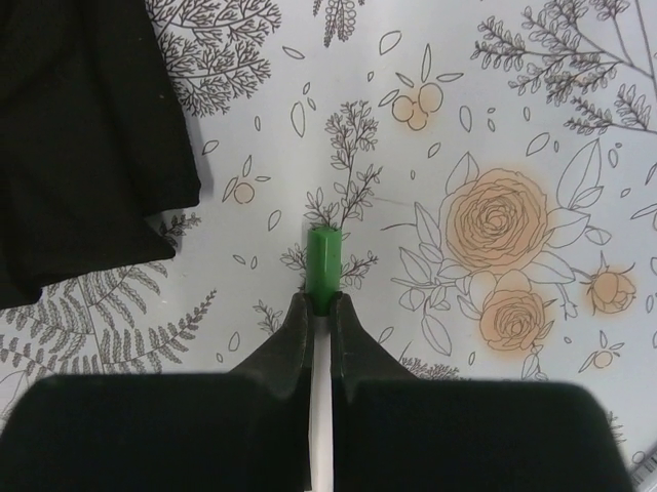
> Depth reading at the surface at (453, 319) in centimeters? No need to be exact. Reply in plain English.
Approximately 16 cm.
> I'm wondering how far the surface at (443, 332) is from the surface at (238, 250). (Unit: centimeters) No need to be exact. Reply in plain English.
Somewhere around 9 cm.
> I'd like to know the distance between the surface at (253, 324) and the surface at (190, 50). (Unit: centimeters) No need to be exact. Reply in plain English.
It comes to 10 cm.
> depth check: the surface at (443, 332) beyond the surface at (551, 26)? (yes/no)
yes
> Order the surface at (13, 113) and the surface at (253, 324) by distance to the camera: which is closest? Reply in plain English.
The surface at (13, 113) is in front.
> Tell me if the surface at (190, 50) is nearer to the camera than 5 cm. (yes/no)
no
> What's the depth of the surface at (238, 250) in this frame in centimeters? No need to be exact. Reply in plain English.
Maybe 15 cm.
